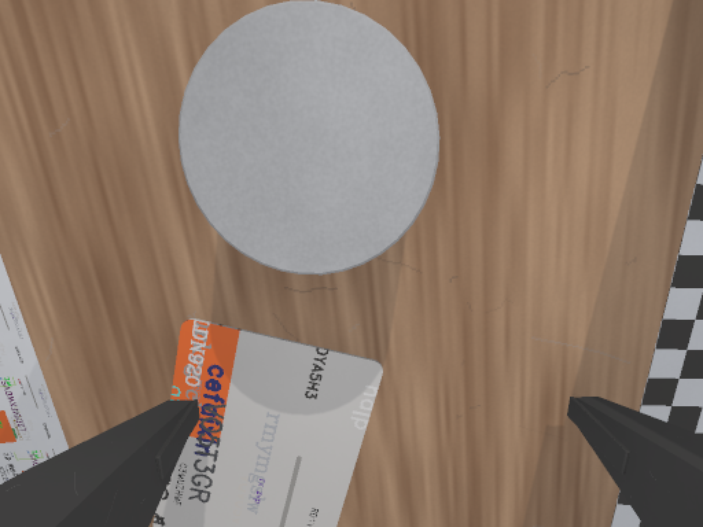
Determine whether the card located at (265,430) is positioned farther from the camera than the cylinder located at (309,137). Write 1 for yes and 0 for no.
1
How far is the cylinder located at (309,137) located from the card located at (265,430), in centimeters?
8.0 centimeters
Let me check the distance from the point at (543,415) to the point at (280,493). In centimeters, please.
7.8 centimeters
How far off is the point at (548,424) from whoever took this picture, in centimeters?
9.8 centimeters
